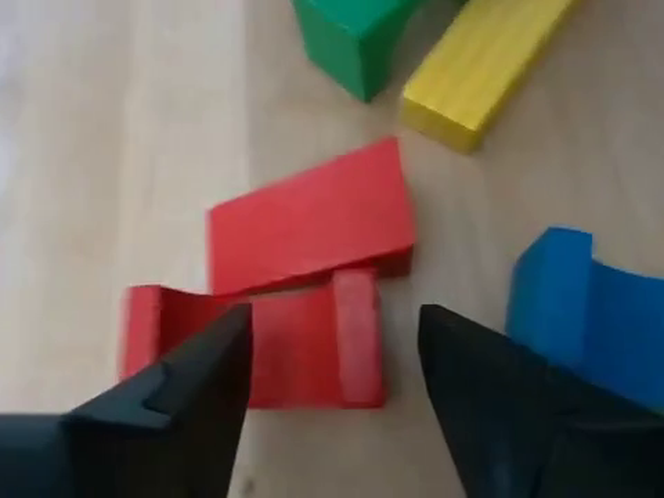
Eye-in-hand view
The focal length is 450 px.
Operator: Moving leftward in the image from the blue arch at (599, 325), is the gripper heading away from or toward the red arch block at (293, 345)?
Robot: toward
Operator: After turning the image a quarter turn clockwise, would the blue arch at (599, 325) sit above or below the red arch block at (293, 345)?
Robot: below
